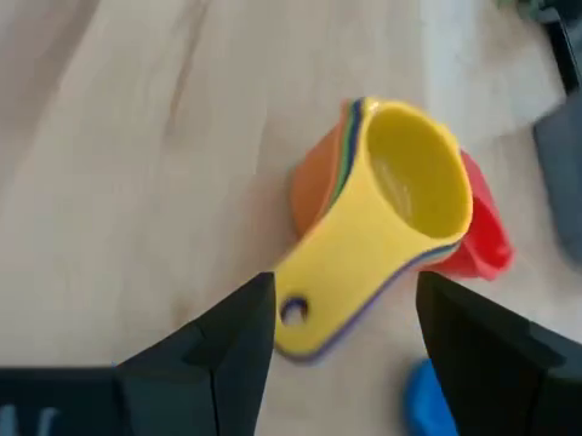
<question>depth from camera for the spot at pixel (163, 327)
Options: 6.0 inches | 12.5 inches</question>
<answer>6.0 inches</answer>
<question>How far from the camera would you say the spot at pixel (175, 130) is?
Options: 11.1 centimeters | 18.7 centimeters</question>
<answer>18.7 centimeters</answer>
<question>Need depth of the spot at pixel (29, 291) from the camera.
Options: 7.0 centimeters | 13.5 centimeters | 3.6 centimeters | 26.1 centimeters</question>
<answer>13.5 centimeters</answer>
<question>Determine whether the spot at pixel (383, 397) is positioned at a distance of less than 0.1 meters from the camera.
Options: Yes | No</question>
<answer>No</answer>
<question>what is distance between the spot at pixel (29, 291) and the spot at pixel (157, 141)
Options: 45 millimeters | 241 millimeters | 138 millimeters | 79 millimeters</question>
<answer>79 millimeters</answer>
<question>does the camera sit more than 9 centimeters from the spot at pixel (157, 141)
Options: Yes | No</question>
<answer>Yes</answer>
